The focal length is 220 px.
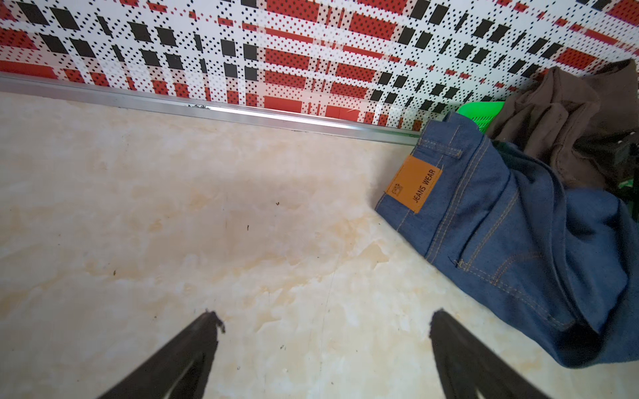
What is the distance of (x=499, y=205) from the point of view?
0.838 ft

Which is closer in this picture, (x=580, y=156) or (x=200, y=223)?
(x=200, y=223)

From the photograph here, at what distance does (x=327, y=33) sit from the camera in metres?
0.328

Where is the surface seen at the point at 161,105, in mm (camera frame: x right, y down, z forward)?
(-247, -131, 342)

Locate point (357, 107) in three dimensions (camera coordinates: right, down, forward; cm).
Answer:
(6.8, -16.5, 44.3)

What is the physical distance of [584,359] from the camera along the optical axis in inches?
8.90

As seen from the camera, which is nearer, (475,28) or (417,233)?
(417,233)

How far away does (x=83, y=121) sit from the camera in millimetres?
289

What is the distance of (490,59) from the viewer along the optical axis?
0.382 meters

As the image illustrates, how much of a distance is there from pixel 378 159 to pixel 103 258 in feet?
1.229

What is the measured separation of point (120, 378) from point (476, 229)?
1.245 feet

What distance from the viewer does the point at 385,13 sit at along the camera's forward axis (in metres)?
0.313

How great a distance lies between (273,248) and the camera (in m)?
0.269

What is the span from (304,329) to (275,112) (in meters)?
0.330

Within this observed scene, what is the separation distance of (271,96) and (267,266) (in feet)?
0.937

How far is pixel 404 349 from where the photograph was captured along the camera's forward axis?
251 millimetres

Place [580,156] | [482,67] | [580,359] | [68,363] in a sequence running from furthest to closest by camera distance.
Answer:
[482,67] > [580,156] > [580,359] > [68,363]
